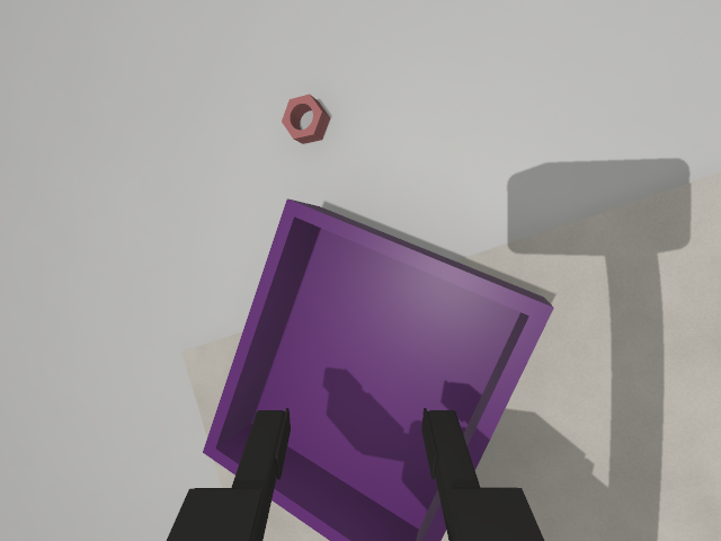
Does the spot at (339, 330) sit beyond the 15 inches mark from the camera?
Nope

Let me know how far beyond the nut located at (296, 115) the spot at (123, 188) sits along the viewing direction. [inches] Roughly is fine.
2

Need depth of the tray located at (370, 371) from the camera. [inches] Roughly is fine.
7

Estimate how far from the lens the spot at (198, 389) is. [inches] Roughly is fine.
9

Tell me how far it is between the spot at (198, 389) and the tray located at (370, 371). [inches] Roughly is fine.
4

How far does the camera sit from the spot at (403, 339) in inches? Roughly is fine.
7

